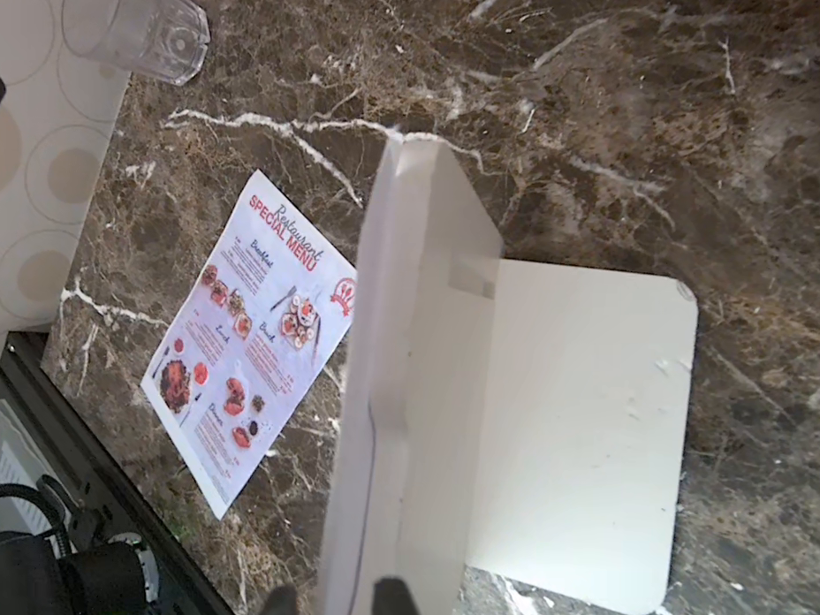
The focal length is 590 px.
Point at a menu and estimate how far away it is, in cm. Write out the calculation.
Pixel: (259, 329)
Opposite edges: (185, 461), (313, 226)
Apparent size = sqrt((313 - 185)^2 + (461 - 226)^2) = 268 px
Actual size ≈ 20.7 cm
Distance from the camera = focal length * actual size / apparent size = 590 * 20.7 / 268 = 45.6 cm
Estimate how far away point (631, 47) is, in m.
0.303
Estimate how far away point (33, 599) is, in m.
0.384
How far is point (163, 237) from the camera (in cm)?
51.7
